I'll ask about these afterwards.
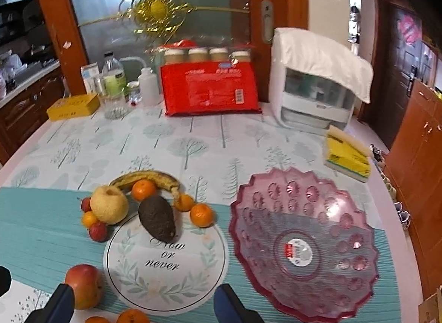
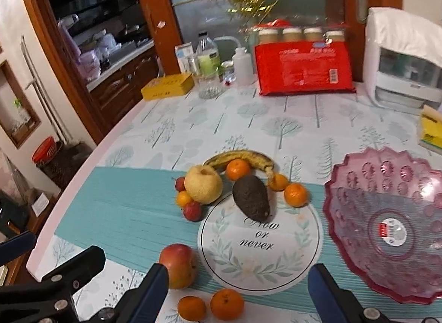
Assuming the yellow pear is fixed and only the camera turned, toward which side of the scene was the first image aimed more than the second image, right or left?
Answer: right
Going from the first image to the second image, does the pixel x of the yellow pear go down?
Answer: no
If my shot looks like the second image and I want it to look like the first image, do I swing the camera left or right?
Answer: right
